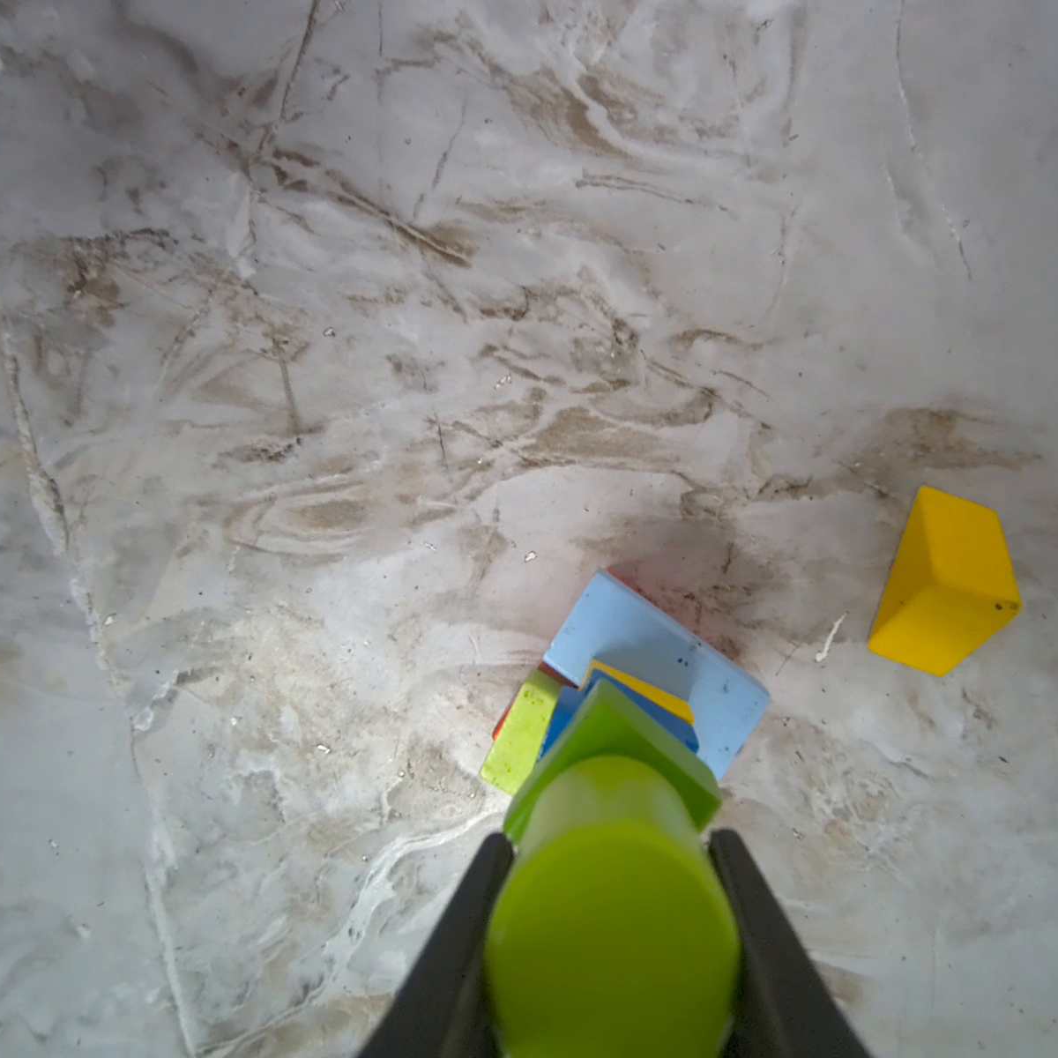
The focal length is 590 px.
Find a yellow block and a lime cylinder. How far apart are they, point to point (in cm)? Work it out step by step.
Yellow block: pixel (950, 597), depth ≈ 18.5 cm
Lime cylinder: pixel (609, 945), depth ≈ 6.8 cm
Gap across the image ≈ 10.9 cm
Depth gap = 18.5 - 6.8 = 11.7 cm
Straight-line distance = sqrt(gap across the image^2 + depth gap^2) = sqrt(10.9^2 + 11.7^2) = 16.0 cm
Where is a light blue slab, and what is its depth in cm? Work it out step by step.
Location: (615, 629)
Edges: (570, 614), (748, 734)
Apparent size = sqrt((748 - 570)^2 + (734 - 614)^2) = 215 px
Real size ≈ 5.9 cm
Distance from the camera = focal length * real size / apparent size = 590 * 5.9 / 215 = 16.2 cm
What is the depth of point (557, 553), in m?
0.21
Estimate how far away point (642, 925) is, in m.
0.07
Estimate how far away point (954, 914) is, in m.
0.21
